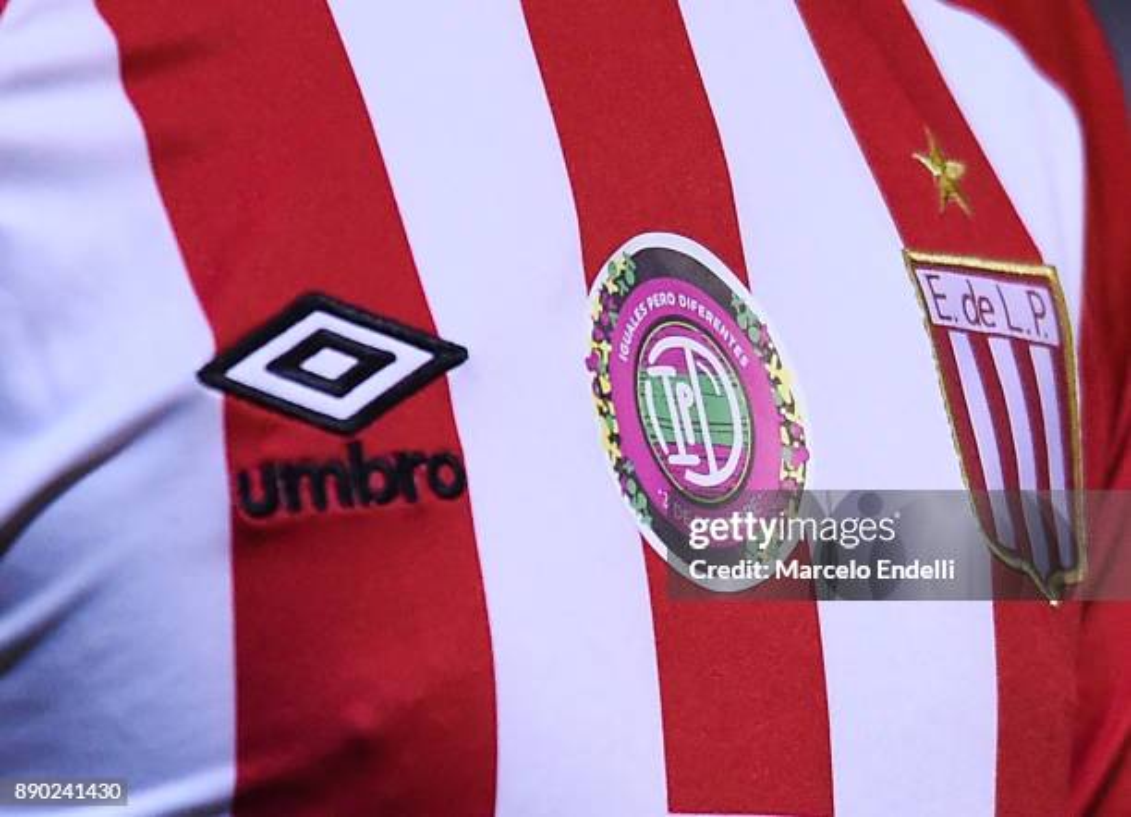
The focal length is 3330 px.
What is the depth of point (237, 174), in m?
0.789
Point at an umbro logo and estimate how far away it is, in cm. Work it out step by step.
Pixel: (331, 365)
Opposite edges: (200, 370), (466, 357)
Size in pixels = sqrt((466 - 200)^2 + (370 - 357)^2) = 266 px
Physical size ≈ 6.3 cm
Distance = focal length * physical size / size in pixels = 3330 * 6.3 / 266 = 78.9 cm
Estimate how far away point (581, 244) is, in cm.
84.1
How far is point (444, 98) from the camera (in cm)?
83.5
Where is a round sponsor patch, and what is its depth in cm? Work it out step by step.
Pixel: (692, 403)
Opposite edges: (647, 233), (740, 588)
Size in pixels = sqrt((740 - 647)^2 + (588 - 233)^2) = 367 px
Physical size ≈ 9.3 cm
Distance = focal length * physical size / size in pixels = 3330 * 9.3 / 367 = 84.4 cm
